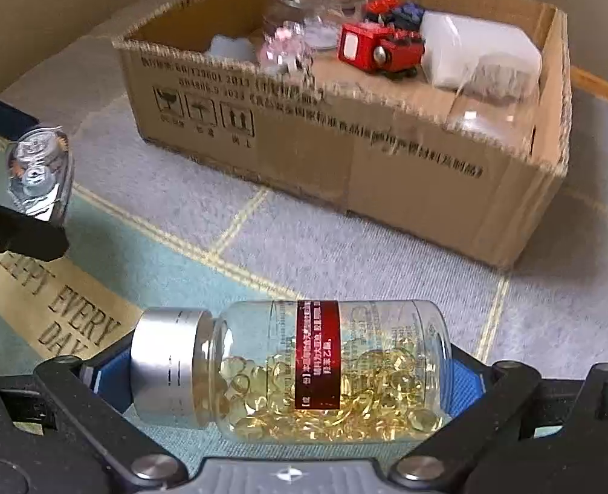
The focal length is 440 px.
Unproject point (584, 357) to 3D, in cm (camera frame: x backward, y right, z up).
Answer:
(-20.5, 15.2, -6.1)

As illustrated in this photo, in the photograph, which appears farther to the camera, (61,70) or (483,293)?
(61,70)

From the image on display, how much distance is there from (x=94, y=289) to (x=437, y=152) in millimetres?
188

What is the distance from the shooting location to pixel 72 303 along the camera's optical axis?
22.0 centimetres

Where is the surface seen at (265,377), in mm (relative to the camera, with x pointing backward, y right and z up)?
(-109, -10, -33)

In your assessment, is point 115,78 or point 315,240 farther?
point 115,78

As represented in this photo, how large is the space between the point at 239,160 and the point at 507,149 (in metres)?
0.15

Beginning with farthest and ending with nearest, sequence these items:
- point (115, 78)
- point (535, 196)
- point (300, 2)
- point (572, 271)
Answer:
point (115, 78)
point (300, 2)
point (572, 271)
point (535, 196)

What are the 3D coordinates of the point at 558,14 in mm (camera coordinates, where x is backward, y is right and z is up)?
(-300, 218, 194)

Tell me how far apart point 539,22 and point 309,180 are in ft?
0.89

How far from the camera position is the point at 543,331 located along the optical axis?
215 millimetres

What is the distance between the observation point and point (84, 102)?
0.32 m

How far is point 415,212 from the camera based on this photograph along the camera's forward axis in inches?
8.97

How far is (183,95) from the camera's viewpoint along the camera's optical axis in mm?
237

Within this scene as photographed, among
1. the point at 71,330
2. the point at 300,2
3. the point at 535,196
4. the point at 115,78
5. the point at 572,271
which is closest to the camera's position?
the point at 535,196

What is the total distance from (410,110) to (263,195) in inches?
4.38

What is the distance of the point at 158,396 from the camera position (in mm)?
107

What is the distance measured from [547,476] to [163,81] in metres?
0.25

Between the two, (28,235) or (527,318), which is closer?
(28,235)

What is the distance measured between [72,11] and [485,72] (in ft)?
1.49

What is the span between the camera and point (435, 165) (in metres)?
0.20

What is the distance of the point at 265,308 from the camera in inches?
4.72

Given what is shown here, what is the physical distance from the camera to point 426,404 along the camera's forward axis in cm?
10.8
